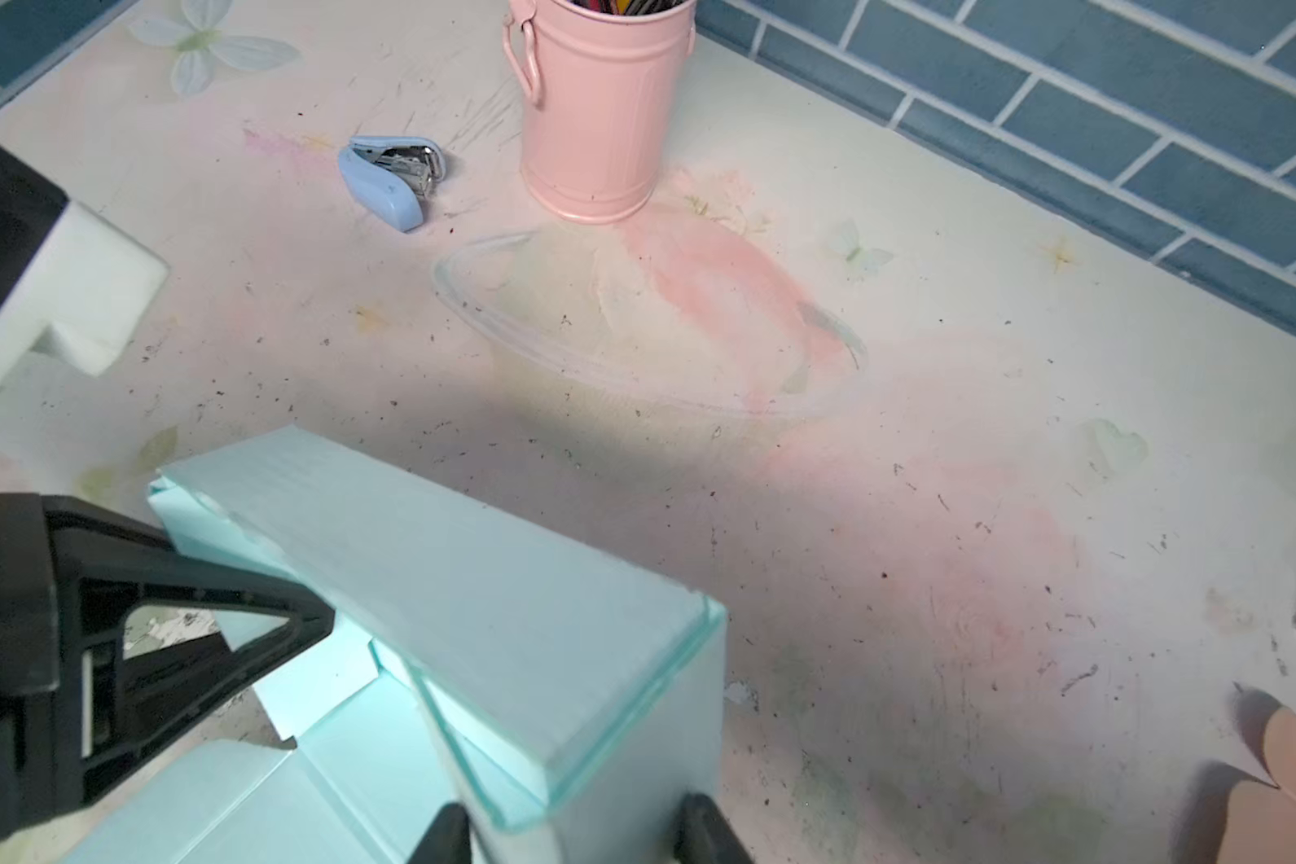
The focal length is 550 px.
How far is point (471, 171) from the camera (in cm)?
37.3
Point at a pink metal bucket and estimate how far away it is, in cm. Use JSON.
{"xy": [599, 72], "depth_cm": 27.8}
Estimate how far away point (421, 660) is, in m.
0.08
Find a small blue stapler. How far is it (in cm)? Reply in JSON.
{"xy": [393, 168], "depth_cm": 34.2}
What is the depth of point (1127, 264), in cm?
39.0
